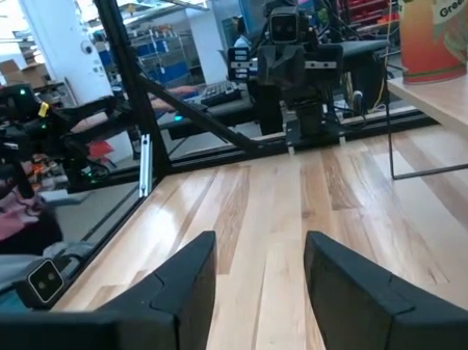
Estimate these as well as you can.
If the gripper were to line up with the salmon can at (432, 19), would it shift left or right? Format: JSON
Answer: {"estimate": "right"}
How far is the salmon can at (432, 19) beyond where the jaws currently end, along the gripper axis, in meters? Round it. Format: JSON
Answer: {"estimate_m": 0.30}
